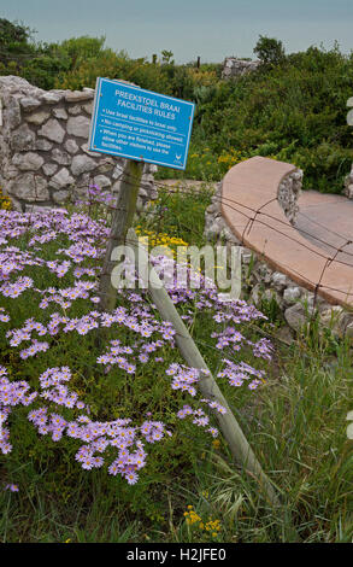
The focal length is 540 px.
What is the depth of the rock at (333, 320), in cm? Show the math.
Opposite edges: (334, 305), (334, 334)
True span ~ 22.1 cm
Span in pixels = 334 - 305 = 29 px
Depth = focal length * true span / span in pixels = 540 * 22.1 / 29 = 411.5 cm
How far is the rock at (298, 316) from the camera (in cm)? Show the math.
Opposite edges: (298, 301), (298, 331)
True span ~ 24.6 cm
Span in pixels = 331 - 301 = 30 px
Depth = focal length * true span / span in pixels = 540 * 24.6 / 30 = 442.8 cm
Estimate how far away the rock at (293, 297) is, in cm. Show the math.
Opposite edges: (292, 286), (291, 305)
True span ~ 15.6 cm
Span in pixels = sqrt((292 - 291)**2 + (305 - 286)**2) = 19 px
Depth = focal length * true span / span in pixels = 540 * 15.6 / 19 = 443.4 cm
